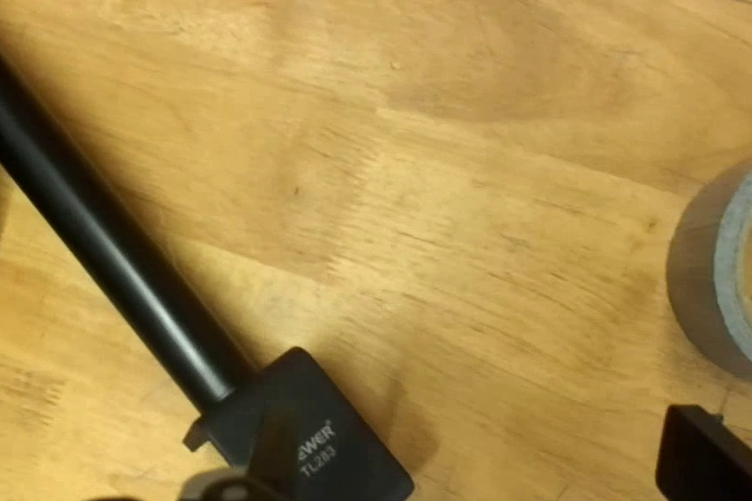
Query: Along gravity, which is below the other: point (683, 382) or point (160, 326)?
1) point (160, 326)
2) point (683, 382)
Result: 2
